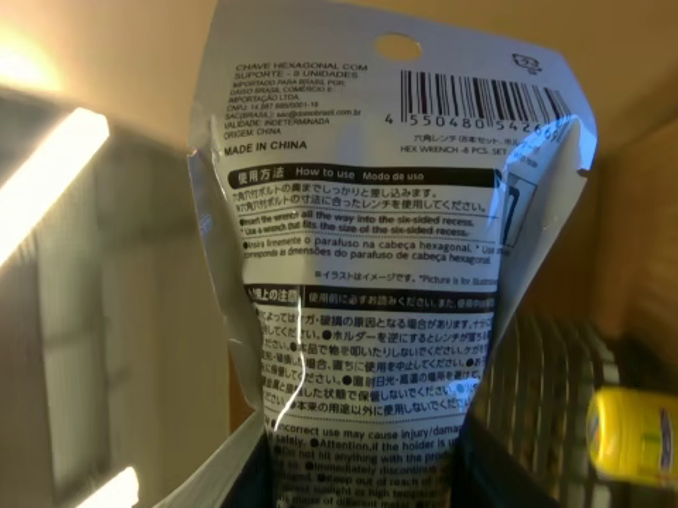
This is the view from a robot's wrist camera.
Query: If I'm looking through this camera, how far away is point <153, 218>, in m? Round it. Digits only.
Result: 2.5
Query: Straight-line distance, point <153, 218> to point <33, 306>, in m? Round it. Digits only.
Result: 0.7
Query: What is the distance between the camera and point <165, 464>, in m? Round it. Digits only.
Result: 2.6
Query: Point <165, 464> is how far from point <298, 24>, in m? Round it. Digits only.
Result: 3.0
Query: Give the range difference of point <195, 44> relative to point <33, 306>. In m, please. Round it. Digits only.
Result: -1.5
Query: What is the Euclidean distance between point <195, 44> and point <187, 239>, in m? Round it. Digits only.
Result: 2.4
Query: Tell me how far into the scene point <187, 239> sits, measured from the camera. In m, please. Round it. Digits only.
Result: 2.7
